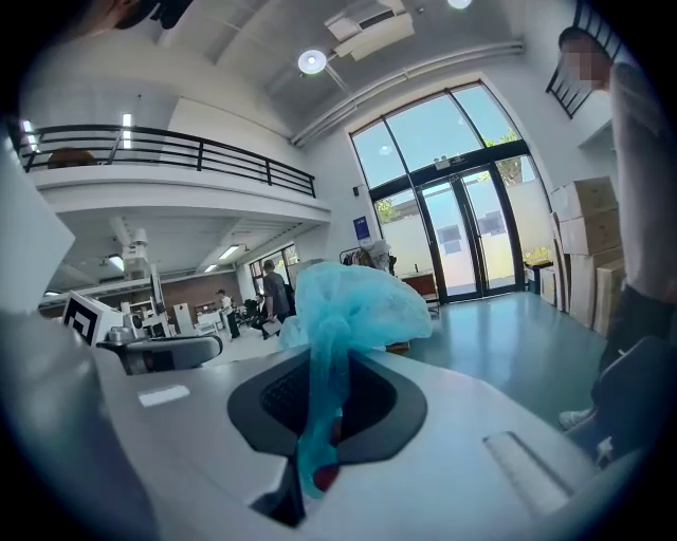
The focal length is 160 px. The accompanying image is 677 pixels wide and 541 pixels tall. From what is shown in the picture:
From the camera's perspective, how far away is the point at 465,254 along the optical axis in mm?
2452

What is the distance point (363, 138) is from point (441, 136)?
172.4 cm

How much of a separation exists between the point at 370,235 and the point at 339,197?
1154mm

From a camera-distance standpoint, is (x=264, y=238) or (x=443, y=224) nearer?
(x=443, y=224)

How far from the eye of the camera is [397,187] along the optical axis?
2.93 m

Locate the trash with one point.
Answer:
[354,300]

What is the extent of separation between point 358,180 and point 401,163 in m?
0.97

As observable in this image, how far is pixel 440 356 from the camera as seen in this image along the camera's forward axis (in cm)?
142.3

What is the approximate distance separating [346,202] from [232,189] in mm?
2260

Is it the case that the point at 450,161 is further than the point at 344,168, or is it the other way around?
the point at 344,168

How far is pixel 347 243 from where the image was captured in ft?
11.34

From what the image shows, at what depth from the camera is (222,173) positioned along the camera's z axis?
1.93 m

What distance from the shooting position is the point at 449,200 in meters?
2.48

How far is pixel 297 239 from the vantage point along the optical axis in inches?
168.37

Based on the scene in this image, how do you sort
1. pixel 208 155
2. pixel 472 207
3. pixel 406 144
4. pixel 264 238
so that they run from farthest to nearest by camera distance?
pixel 264 238, pixel 406 144, pixel 472 207, pixel 208 155

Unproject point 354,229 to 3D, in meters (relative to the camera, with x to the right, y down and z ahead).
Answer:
(0.408, -0.742, 3.322)

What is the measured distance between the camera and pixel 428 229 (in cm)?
275.4

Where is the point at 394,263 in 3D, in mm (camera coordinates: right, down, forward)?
(1028, -21, 2717)
